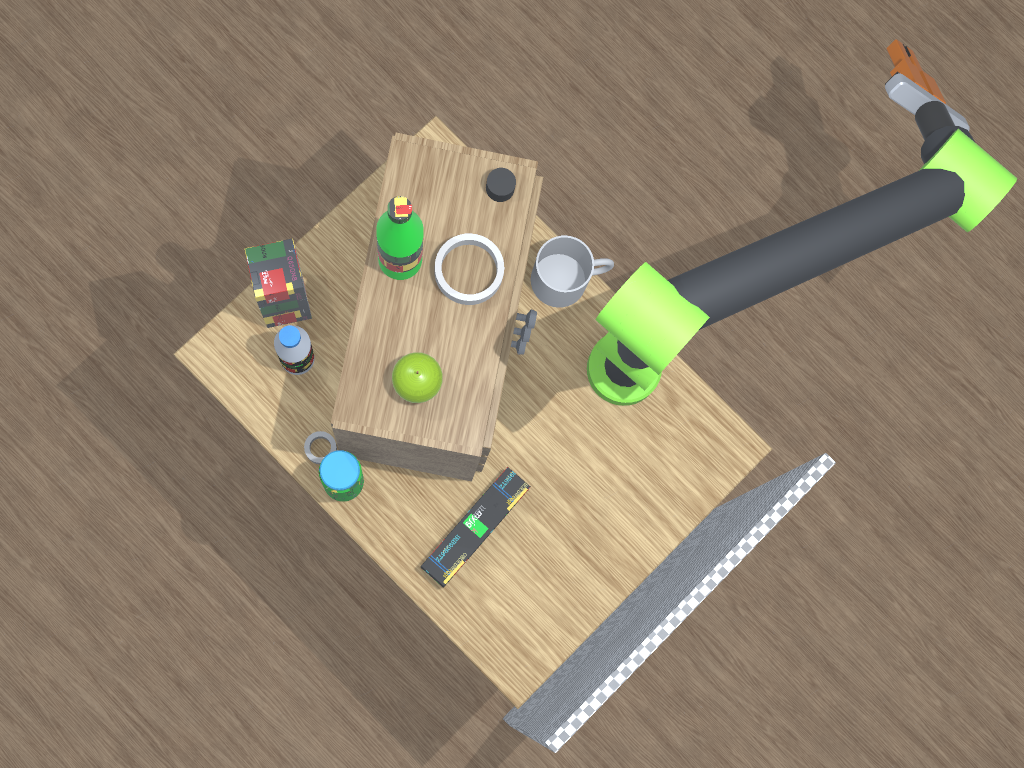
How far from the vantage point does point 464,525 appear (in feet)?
7.25

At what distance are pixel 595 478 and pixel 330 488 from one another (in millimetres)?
414

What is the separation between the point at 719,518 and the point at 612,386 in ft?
1.69

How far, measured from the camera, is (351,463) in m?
2.11

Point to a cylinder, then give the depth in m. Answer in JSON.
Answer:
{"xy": [500, 184], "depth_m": 2.032}

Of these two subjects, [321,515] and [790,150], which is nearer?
[321,515]

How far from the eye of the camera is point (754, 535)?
6.981ft

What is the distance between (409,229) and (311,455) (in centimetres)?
50.8

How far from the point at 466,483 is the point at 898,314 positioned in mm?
1295

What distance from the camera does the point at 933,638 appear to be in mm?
3037

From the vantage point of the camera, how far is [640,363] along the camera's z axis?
1.97 metres

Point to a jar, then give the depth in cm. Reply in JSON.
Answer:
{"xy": [341, 475], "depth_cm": 210.7}

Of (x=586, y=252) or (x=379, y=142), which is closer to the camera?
(x=586, y=252)

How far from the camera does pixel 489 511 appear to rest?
221.6cm

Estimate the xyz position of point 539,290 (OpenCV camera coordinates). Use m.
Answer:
(0.042, -0.142, 2.279)

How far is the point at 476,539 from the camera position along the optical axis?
2207mm

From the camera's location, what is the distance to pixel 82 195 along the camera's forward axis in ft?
10.11

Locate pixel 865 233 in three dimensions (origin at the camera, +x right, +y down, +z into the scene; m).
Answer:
(0.408, -0.174, 1.728)

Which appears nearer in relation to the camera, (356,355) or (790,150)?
(356,355)
